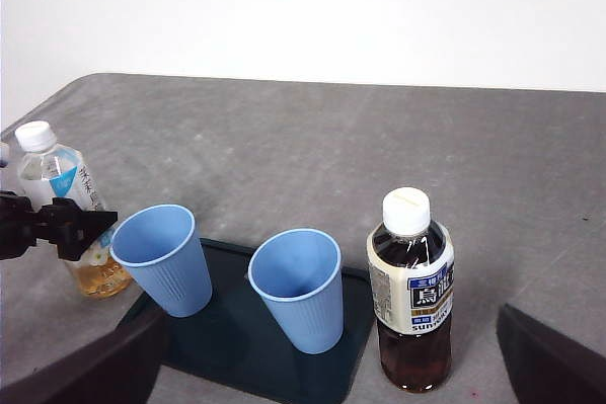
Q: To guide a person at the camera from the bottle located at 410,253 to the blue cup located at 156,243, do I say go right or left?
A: left
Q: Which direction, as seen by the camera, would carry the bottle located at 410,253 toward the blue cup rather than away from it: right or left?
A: left
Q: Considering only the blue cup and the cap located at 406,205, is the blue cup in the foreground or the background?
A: the background
